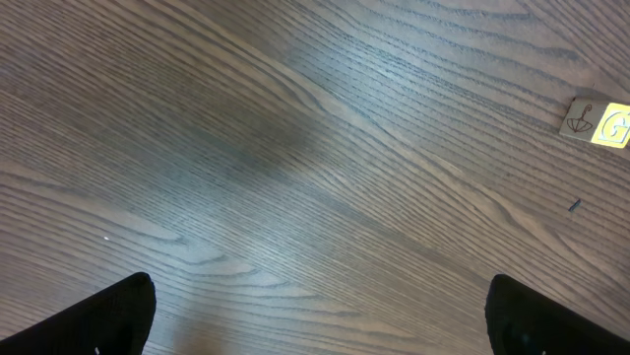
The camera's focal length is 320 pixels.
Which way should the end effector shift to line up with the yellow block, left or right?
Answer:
Right.
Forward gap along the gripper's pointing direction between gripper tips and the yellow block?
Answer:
15.4cm.
